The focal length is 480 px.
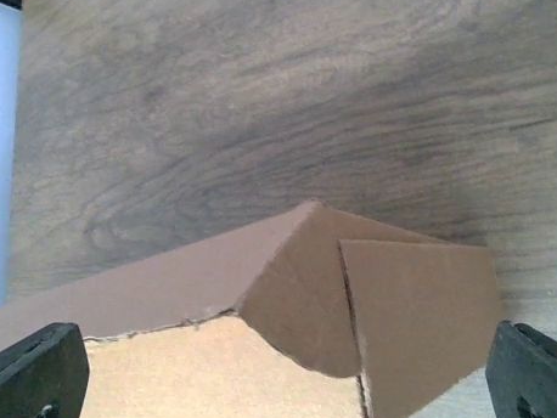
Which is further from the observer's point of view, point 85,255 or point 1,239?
point 1,239

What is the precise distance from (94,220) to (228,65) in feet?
0.840

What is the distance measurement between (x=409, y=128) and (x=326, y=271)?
21.4 centimetres

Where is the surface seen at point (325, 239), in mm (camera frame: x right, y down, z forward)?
(15, 10, 153)

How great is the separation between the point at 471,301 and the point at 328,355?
138 mm

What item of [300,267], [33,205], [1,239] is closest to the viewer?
[300,267]

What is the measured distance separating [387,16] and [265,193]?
172 millimetres

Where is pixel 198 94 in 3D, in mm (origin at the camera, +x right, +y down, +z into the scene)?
(-80, -116, 471)

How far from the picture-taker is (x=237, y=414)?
17.5 centimetres

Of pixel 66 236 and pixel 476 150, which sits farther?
pixel 66 236

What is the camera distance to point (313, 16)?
0.392 meters

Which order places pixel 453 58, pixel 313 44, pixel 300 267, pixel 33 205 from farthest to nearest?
pixel 33 205, pixel 313 44, pixel 453 58, pixel 300 267

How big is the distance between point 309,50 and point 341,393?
307mm

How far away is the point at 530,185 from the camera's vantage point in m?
0.283

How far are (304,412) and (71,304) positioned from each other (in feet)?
0.352

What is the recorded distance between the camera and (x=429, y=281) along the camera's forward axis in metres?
0.207

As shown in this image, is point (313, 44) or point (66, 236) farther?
point (66, 236)

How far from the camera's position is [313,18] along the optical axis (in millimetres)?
392

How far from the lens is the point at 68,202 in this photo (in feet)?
1.988

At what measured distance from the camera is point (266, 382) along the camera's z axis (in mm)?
168

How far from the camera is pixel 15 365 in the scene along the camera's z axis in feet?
0.250

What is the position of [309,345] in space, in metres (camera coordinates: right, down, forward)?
(0.008, 0.036, 0.129)

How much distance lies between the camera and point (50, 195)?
0.636 metres
